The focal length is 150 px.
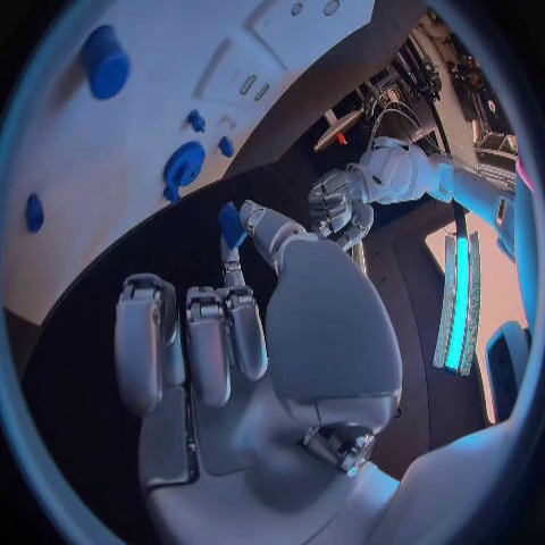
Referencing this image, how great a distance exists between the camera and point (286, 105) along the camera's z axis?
22.8cm

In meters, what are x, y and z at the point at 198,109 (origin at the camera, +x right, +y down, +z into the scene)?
(-0.071, -0.132, 0.111)

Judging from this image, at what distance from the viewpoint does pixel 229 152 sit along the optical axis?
0.20 meters

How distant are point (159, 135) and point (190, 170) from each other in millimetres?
64

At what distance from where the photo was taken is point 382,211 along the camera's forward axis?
2259mm

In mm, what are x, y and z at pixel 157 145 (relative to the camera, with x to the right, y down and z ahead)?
(-109, -99, 106)

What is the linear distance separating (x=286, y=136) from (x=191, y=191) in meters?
0.35

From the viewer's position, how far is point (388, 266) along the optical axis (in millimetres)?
1910

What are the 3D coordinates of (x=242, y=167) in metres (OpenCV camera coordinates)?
(-0.072, -0.230, 0.378)

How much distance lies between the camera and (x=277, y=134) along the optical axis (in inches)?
13.61

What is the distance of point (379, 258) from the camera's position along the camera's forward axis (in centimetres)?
212.2

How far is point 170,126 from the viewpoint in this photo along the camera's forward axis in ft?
0.33

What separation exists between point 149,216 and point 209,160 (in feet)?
0.40

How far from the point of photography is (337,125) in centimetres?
106.0

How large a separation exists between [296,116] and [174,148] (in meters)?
0.33

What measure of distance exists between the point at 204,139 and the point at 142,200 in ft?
0.34

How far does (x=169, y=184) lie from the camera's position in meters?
0.16
